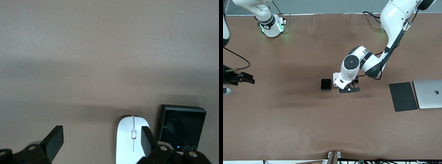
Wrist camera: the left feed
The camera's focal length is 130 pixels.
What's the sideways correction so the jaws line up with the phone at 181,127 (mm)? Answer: right 134 mm
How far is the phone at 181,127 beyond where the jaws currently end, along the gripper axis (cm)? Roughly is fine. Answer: 6 cm
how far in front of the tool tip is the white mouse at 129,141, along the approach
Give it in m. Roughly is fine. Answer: 0.06 m
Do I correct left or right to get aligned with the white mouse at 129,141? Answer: right
